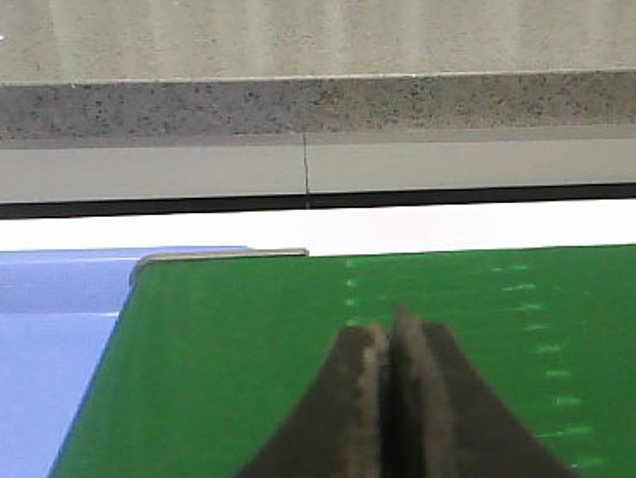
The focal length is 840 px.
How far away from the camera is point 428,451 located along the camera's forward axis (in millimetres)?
83

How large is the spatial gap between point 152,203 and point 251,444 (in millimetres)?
337

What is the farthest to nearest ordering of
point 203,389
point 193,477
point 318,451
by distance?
point 203,389
point 193,477
point 318,451

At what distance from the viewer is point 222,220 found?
56.9 centimetres

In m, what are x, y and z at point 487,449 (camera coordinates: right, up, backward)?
(0.016, -0.020, -0.079)

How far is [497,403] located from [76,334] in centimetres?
39.6

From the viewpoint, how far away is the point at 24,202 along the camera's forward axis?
59.3 cm

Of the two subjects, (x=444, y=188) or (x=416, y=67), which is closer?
(x=416, y=67)

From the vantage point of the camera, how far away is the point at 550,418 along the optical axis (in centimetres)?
28.0

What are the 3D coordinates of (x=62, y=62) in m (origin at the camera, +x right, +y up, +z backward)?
(-0.171, 0.119, -0.581)

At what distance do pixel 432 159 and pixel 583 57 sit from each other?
0.12 m

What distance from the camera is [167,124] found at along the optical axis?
553mm

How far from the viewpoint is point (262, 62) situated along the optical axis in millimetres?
563

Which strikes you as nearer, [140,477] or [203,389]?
[140,477]

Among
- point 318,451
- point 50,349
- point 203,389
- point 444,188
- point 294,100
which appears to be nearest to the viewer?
point 318,451

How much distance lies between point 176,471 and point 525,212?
341mm

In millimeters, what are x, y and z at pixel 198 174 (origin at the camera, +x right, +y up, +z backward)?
(-81, 44, -580)

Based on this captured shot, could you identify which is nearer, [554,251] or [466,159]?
[554,251]

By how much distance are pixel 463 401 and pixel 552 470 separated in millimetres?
16

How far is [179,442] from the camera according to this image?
11.26 inches

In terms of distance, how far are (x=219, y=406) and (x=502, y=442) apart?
0.23 m

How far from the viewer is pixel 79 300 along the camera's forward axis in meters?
0.47

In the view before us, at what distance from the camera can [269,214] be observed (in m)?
0.57
